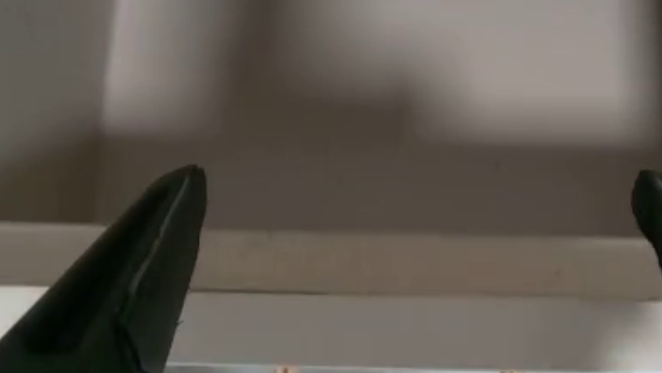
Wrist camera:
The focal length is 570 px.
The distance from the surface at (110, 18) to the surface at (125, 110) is 2.1 inches.
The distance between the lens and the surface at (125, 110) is 12.4 inches.
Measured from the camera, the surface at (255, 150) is 12.5 inches away.
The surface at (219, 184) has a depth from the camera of 12.4 inches.
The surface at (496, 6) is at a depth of 12.7 inches.
